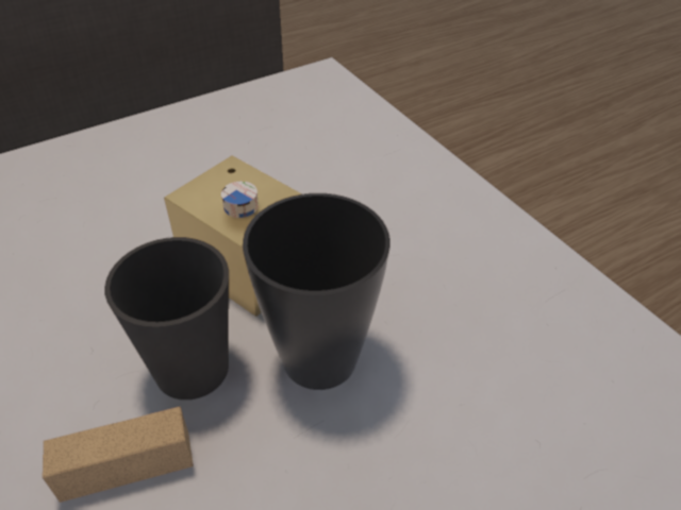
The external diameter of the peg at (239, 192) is 2.4 cm.
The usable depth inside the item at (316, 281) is 10.8 cm.
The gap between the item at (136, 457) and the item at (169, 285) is 2.0 cm.
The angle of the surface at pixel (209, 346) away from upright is 7 deg.
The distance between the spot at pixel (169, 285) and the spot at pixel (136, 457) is 10.8 cm.
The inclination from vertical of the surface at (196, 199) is 90 deg.
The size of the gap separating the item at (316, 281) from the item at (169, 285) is 1.2 cm.
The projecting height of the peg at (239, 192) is 1.2 cm.
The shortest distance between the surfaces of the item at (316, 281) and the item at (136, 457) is 6.6 cm.
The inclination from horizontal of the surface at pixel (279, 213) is 86 deg.
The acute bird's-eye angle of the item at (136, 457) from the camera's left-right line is 17 deg.
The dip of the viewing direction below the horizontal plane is 45 deg.
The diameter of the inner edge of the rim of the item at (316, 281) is 7.7 cm.
